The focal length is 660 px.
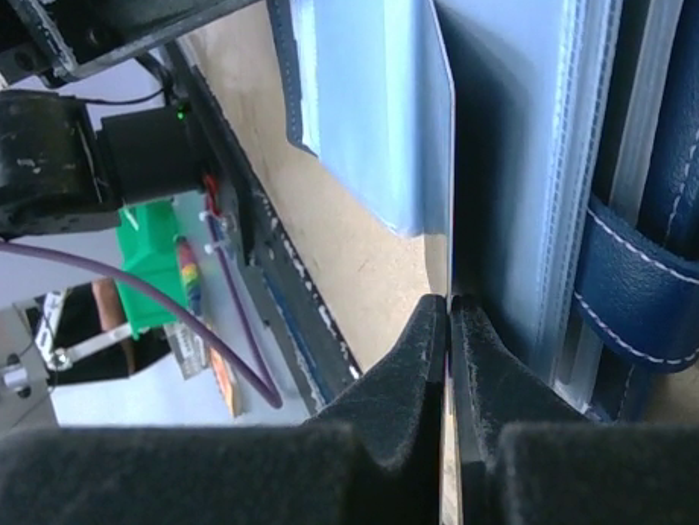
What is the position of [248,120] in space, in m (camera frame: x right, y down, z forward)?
(-0.055, -0.080, 0.383)

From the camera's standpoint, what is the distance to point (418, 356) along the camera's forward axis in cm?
10.3

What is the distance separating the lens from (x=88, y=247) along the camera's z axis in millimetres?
920

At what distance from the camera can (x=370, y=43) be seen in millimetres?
169

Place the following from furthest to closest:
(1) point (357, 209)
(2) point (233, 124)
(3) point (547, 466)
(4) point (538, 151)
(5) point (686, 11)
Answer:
(2) point (233, 124) > (1) point (357, 209) > (4) point (538, 151) > (5) point (686, 11) > (3) point (547, 466)

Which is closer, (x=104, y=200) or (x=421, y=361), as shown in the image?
(x=421, y=361)

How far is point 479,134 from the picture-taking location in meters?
0.129

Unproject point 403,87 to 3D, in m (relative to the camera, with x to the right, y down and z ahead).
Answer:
(0.014, -0.043, 0.161)

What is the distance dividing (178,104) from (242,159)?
9.0 cm

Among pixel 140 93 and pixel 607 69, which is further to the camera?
pixel 140 93

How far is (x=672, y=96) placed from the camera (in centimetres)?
8.9

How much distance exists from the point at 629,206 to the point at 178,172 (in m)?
0.410

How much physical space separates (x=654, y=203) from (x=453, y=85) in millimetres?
48

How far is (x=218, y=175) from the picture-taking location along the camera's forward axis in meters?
0.457

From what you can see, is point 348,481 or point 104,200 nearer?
point 348,481

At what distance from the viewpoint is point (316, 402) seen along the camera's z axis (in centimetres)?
39.5

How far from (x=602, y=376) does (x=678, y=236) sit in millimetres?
35

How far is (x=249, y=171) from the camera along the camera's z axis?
41.2cm

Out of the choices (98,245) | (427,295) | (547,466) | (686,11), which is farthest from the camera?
(98,245)

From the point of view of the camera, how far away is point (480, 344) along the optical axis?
0.352 feet

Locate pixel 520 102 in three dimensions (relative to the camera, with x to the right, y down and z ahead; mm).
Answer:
(29, -27, 108)

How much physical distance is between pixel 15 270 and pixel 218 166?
73.0 cm

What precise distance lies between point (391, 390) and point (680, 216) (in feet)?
0.165
